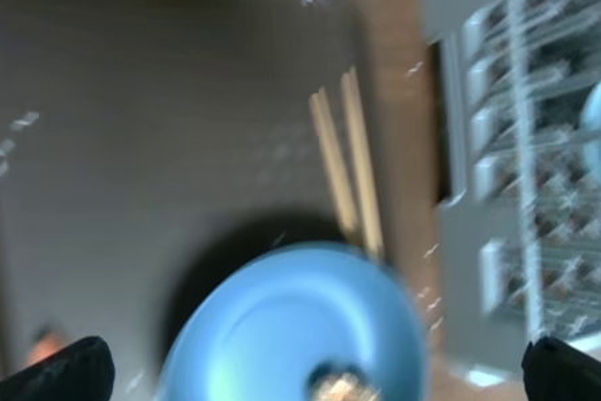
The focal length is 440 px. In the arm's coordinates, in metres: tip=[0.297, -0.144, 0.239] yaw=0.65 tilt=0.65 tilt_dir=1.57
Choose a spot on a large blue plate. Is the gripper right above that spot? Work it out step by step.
Large blue plate: at (311, 312)
Spot straight below the gripper: (180, 264)
Gap right in the picture: about 0.104 m
Gap up in the picture: about -0.042 m
Picture right, in the arm's axes = (cos(yaw), sin(yaw)) = (cos(0.65), sin(0.65)) = (0.796, 0.605)
Picture up, in the arm's axes = (-sin(yaw), cos(yaw)) = (-0.605, 0.796)
Move = gap right * picture right + gap up * picture up = 0.104 * (0.796, 0.605) + (-0.042) * (-0.605, 0.796) = (0.108, 0.029) m
New position = tip + move = (0.297, -0.144) + (0.108, 0.029) = (0.405, -0.115) m
Length of the move = sqrt(0.108^2 + 0.029^2) = 0.112 m
Lined up (within 0.02 m)? 0.112 >= 0.02, so no
